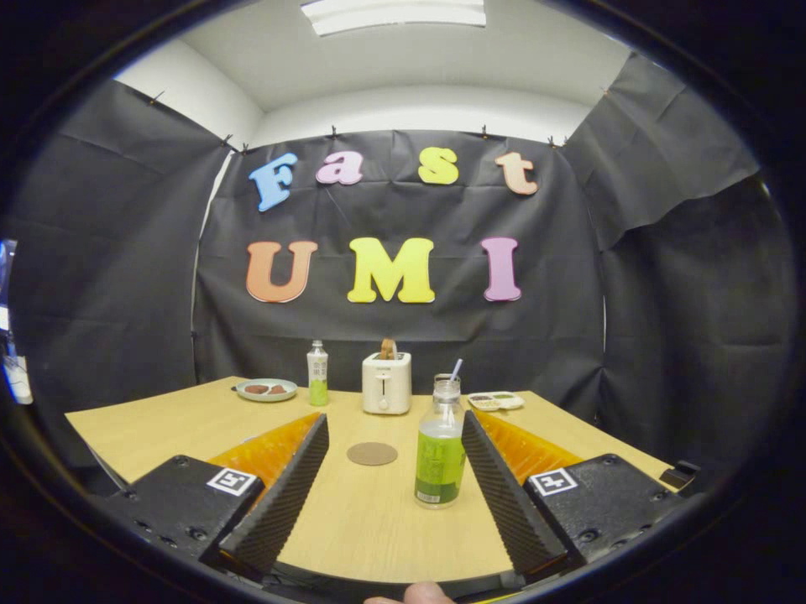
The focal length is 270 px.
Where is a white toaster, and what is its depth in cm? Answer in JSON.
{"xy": [386, 374], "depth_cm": 66.1}
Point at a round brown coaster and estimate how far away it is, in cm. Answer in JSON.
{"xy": [371, 454], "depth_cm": 41.4}
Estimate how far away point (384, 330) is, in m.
1.001
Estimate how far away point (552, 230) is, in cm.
95.8
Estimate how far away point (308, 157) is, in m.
1.123
